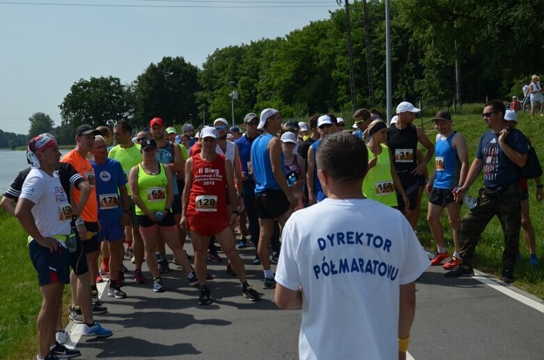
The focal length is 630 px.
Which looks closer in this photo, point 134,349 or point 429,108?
point 134,349

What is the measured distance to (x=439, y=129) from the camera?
8.39 m

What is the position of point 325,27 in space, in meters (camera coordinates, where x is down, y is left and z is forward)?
(-18.86, -6.63, 77.56)

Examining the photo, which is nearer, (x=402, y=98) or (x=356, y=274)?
(x=356, y=274)

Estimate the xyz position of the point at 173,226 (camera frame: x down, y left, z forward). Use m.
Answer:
(0.59, 1.25, 7.96)

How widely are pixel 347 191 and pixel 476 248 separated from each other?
740 centimetres

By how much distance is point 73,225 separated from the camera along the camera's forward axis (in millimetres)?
5984

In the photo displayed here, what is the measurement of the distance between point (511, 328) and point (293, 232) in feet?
13.3

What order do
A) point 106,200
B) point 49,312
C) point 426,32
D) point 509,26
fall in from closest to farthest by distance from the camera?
1. point 49,312
2. point 106,200
3. point 509,26
4. point 426,32

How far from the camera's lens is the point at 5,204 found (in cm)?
552

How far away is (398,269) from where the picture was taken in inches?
106

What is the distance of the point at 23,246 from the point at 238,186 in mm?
7800

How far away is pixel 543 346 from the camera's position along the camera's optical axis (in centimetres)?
534

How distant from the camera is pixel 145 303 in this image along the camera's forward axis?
24.6 ft

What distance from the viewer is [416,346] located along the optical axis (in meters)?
5.48

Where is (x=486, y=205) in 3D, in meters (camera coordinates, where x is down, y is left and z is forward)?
(0.32, -2.67, 7.80)

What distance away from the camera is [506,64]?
33594 millimetres

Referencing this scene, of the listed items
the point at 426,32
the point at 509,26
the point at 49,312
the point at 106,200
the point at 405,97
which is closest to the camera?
the point at 49,312

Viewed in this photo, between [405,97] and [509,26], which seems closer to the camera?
[509,26]

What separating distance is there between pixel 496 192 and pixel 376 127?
1673 millimetres

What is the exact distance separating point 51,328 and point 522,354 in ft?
13.1

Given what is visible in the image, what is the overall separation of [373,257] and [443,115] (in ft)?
19.8

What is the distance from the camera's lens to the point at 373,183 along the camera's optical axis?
7.77m
